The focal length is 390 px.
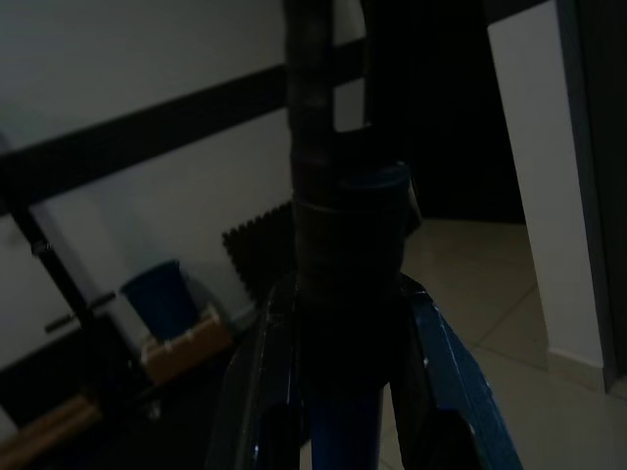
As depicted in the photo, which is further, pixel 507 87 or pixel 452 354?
pixel 507 87

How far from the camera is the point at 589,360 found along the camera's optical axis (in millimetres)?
970

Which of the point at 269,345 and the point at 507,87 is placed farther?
the point at 507,87

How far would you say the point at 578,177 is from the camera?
0.826 meters

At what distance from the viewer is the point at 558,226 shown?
2.927 ft

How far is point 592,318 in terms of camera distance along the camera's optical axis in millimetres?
922

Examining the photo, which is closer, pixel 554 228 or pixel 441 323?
pixel 441 323

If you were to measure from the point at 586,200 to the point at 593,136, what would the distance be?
138 millimetres

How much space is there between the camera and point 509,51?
816 mm

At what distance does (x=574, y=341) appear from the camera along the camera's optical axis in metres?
0.981

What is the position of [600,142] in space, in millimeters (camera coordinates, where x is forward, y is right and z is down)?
(811, 614, -203)

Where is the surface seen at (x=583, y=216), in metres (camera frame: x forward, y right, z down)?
(0.849, 0.604, -0.045)

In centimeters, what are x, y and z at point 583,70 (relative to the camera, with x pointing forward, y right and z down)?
(78.1, 55.8, -34.3)

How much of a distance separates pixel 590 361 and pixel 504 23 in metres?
0.846

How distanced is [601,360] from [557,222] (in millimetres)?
378

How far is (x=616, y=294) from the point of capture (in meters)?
0.907

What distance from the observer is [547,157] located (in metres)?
0.849

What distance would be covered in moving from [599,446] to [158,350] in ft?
4.320

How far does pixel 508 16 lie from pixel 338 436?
953 mm

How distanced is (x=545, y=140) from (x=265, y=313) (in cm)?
95.1

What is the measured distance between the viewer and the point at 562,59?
75.6 cm
